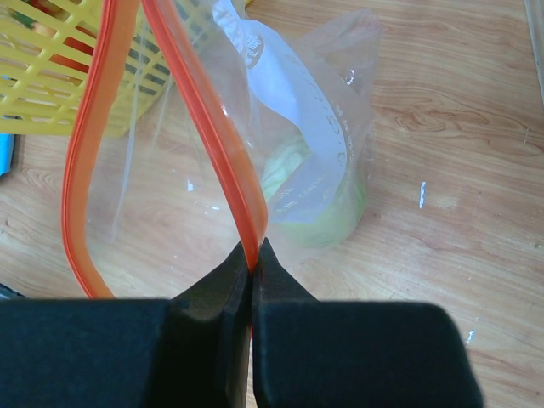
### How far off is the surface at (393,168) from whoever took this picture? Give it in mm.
Roughly 329 mm

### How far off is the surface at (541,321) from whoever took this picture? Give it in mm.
Roughly 298 mm

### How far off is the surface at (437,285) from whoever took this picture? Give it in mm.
Roughly 321 mm

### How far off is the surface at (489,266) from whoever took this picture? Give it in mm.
Roughly 309 mm

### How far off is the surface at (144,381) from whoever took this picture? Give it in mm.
Roughly 29 mm

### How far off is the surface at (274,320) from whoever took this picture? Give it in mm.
Roughly 32 mm

